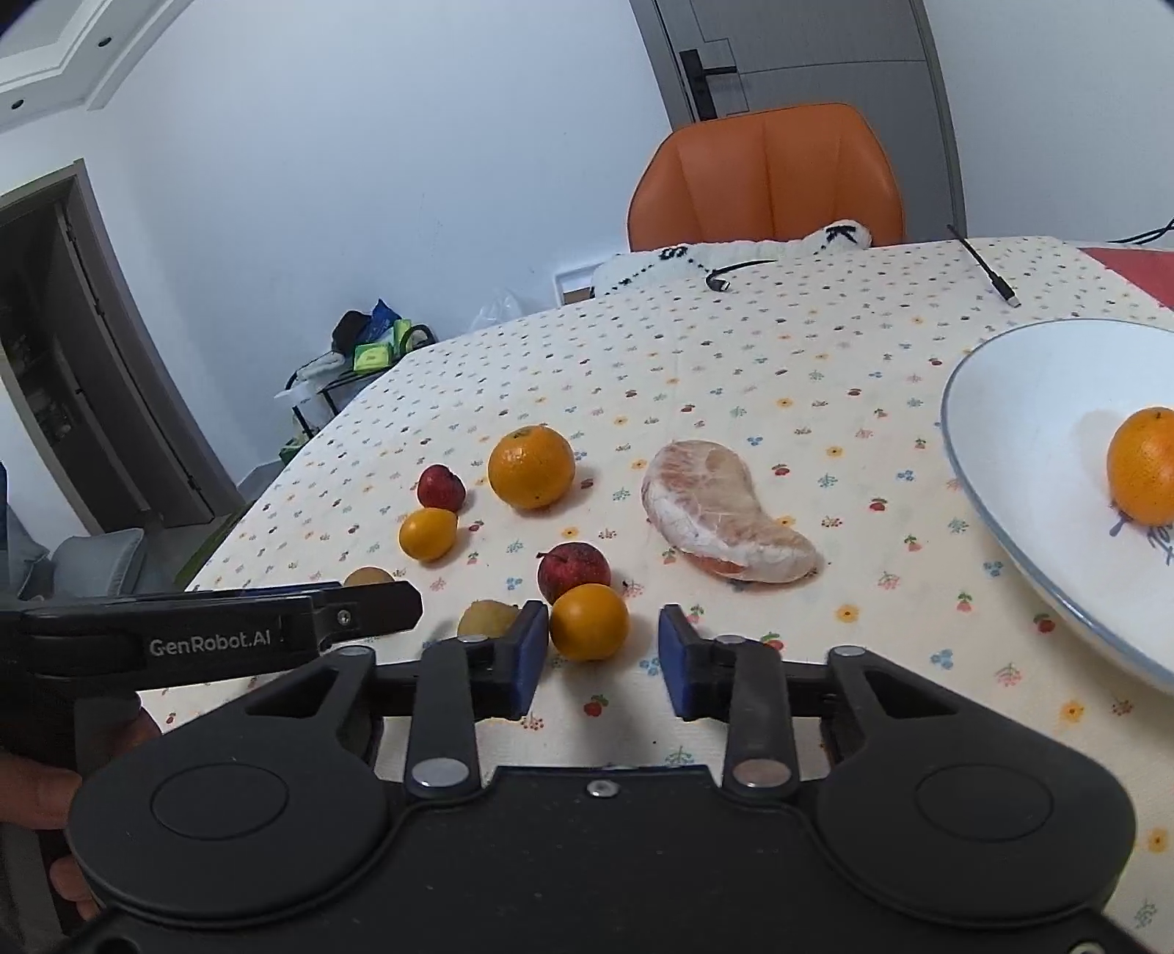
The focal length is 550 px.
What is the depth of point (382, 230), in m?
1.681
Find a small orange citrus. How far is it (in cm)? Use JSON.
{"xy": [532, 461], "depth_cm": 23.8}
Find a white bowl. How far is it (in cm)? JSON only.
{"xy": [1033, 409], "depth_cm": 17.3}
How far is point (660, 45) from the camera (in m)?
1.214
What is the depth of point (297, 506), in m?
0.341
